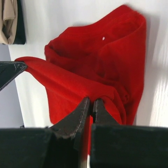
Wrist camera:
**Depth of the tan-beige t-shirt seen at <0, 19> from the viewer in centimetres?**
41.8 centimeters

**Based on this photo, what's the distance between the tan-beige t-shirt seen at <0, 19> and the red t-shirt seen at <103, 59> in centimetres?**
35.4 centimeters

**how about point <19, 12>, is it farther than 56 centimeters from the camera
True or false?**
False

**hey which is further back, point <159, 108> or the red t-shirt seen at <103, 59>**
The red t-shirt seen at <103, 59>

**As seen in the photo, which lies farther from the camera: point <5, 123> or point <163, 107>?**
Point <5, 123>

